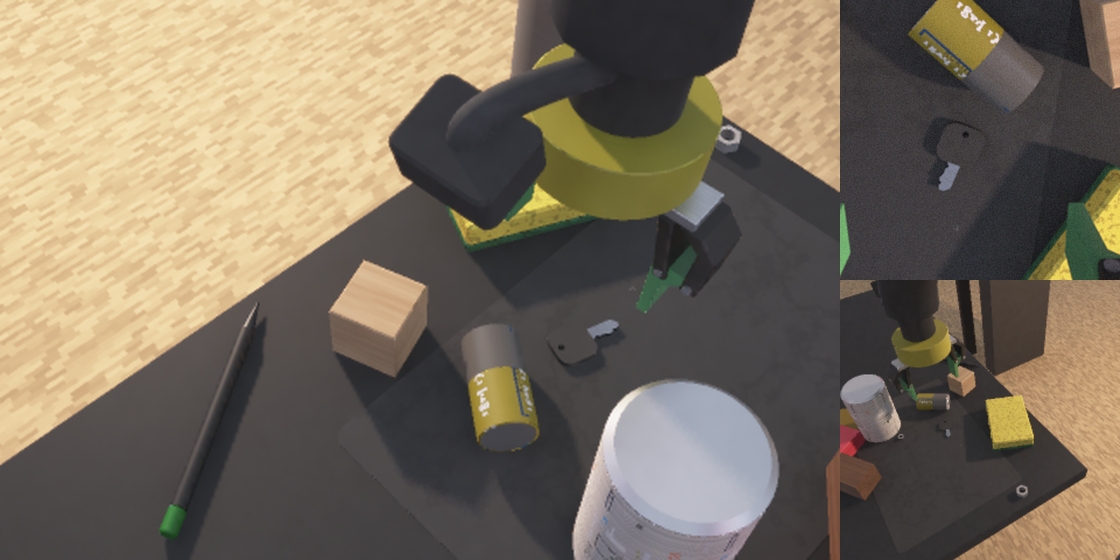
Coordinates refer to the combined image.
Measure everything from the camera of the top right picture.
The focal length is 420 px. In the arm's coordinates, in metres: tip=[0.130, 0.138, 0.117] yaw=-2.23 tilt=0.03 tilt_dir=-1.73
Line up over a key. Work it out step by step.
Key: at (958, 149)
Going straight down, the gripper lands at: (962, 130)
Gap right in the image ≈ -0.002 m
Gap up in the image ≈ -0.012 m
Image right, in the arm's axes = (cos(yaw), sin(yaw)) = (cos(-2.23), sin(-2.23)) = (-0.612, -0.790)
Image up, in the arm's axes = (-sin(yaw), cos(yaw)) = (0.790, -0.612)
Move = gap right * image right + gap up * image up = -0.002 * (-0.612, -0.790) + (-0.012) * (0.790, -0.612) = (-0.008, 0.009) m
Goal = tip + move = (0.130, 0.138) + (-0.008, 0.009) = (0.122, 0.147) m
Distance to move = sqrt((-0.008)^2 + 0.009^2) = 0.012 m
Lined up before moving (within 0.02 m)? 0.012 < 0.02, so yes
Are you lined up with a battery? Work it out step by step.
Battery: at (977, 50)
Going straight down, the gripper lands at: (962, 130)
Gap right in the image ≈ 0.008 m
Gap up in the image ≈ 0.052 m
Image right, in the arm's axes = (cos(yaw), sin(yaw)) = (cos(-2.23), sin(-2.23)) = (-0.612, -0.790)
Image up, in the arm's axes = (-sin(yaw), cos(yaw)) = (0.790, -0.612)
Move = gap right * image right + gap up * image up = 0.008 * (-0.612, -0.790) + 0.052 * (0.790, -0.612) = (0.036, -0.038) m
Goal = tip + move = (0.130, 0.138) + (0.036, -0.038) = (0.166, 0.100) m
Distance to move = sqrt(0.036^2 + (-0.038)^2) = 0.052 m
Lined up (within 0.02 m)? 0.052 >= 0.02, so no
